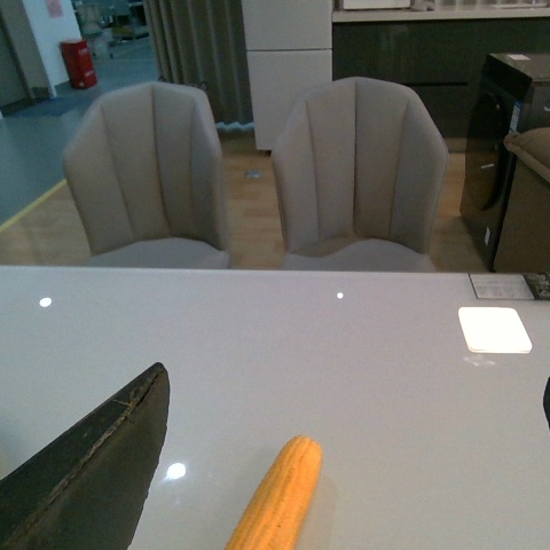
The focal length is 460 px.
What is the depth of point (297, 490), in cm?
39.6
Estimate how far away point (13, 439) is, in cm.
50.5
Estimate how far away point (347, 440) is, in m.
0.500
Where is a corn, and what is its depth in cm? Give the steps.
Position in the image: (277, 495)
Edges: (257, 488), (306, 514)
Apparent size = sqrt((306 - 257)^2 + (514 - 488)^2) = 55 px
Actual size: about 4.7 cm
Depth = focal length * actual size / apparent size = 460 * 4.7 / 55 = 39.3 cm
